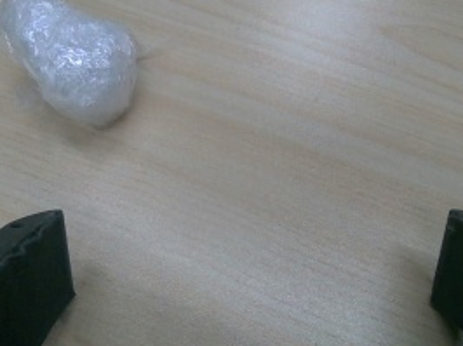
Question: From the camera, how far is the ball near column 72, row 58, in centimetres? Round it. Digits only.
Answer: 11

